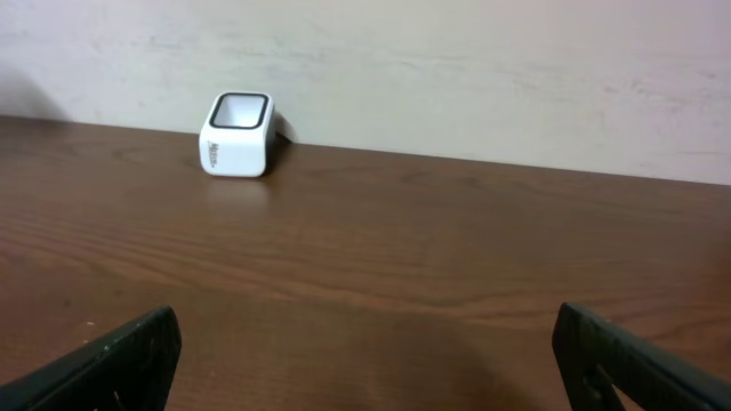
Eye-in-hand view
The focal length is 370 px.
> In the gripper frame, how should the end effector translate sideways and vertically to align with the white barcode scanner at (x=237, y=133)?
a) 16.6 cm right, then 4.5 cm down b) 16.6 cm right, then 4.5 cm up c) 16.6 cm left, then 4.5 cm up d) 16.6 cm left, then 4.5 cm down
d
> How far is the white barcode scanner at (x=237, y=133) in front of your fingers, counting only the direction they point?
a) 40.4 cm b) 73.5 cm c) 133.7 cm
a
